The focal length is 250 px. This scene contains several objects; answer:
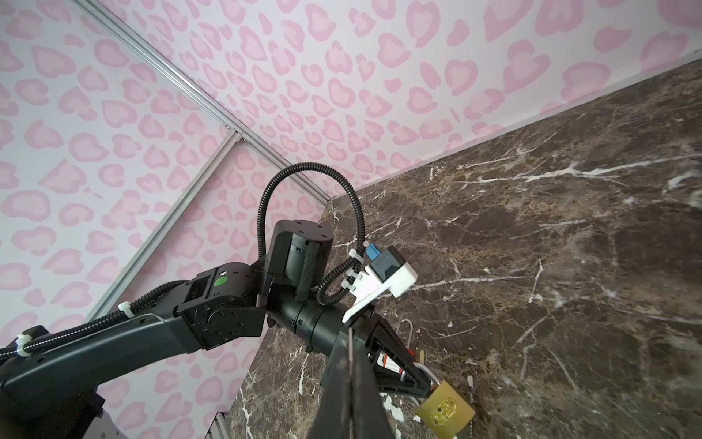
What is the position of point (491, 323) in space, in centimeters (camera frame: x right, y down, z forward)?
(18.1, 12.3, 31.4)

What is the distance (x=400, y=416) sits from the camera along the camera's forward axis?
33.5 cm

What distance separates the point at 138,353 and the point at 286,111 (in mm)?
627

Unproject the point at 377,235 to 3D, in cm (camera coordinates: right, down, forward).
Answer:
(6.9, 3.3, 59.6)

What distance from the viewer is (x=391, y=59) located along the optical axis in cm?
48.4

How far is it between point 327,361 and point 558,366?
15.09 inches

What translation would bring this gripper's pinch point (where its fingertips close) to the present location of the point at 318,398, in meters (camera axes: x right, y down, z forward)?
(-0.056, 0.262, 0.367)

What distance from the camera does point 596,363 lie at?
9.05 inches

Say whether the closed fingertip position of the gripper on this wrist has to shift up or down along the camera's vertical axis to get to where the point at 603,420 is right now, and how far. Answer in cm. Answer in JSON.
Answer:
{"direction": "down", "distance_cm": 11.0}

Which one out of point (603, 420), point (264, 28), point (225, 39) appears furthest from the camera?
point (225, 39)

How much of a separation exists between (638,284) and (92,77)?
1.12 m

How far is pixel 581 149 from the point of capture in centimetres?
34.6

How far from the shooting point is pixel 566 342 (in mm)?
253

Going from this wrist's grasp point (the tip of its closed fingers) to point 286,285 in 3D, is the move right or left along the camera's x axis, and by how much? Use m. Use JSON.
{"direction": "left", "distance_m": 0.075}

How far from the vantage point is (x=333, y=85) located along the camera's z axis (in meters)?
0.58

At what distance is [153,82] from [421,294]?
3.003ft

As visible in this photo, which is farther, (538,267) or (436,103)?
(436,103)

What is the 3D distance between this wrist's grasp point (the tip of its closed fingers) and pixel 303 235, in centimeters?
19.0

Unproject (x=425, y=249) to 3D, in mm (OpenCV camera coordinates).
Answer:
(142, 51, 461)

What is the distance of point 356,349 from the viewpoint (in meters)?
0.09

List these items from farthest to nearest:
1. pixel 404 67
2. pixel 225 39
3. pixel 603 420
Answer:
pixel 225 39, pixel 404 67, pixel 603 420

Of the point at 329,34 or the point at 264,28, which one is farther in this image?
the point at 264,28

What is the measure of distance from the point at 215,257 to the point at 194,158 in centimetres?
29.7

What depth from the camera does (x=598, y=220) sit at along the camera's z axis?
286 mm

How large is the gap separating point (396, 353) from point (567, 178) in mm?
321

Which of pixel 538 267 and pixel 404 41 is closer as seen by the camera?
pixel 538 267

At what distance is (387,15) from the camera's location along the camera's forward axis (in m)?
0.43
